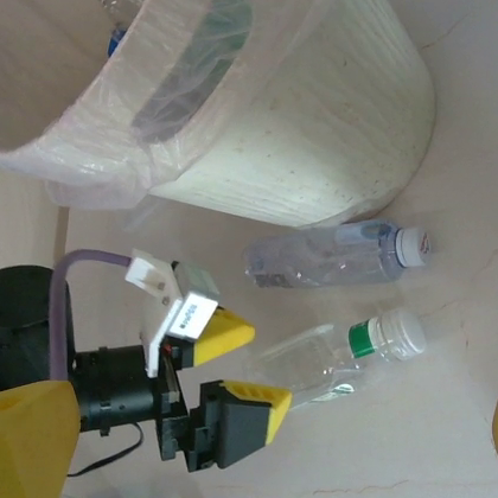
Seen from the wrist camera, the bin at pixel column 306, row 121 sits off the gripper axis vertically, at 0.7 cm up.
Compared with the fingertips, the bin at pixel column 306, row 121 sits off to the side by 1.3 cm right.
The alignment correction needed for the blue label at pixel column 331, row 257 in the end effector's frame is 4.0 cm right and 12.5 cm down.
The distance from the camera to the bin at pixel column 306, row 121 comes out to 29.2 cm.
